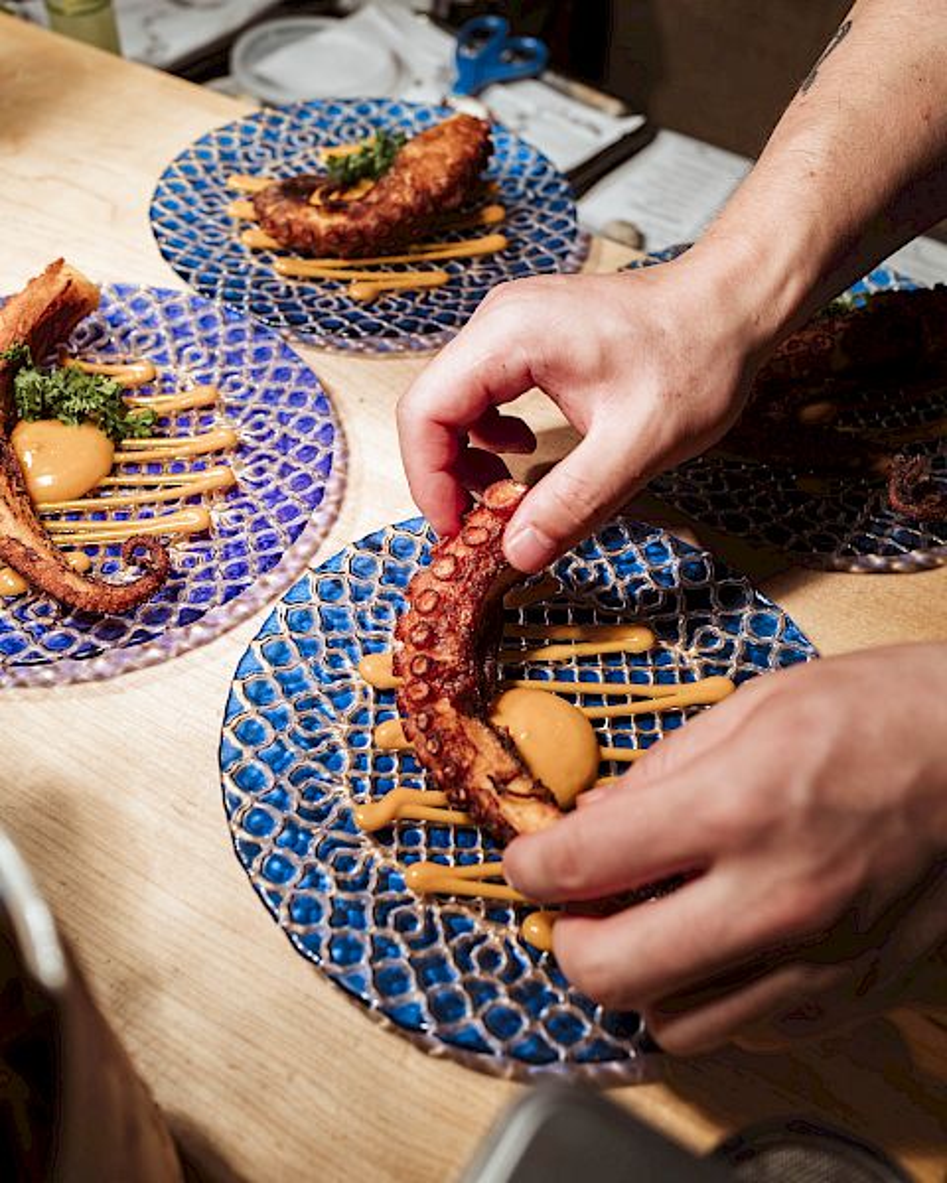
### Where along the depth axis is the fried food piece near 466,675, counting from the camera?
Approximately 0.728 m.

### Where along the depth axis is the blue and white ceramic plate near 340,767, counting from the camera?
Approximately 0.718 m.

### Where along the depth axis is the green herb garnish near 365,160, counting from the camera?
Approximately 0.982 m.

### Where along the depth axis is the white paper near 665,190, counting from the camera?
Approximately 1.207 m.

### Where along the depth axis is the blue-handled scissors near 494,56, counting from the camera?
Approximately 1.253 m.

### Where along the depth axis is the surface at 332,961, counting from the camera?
Approximately 0.664 m.

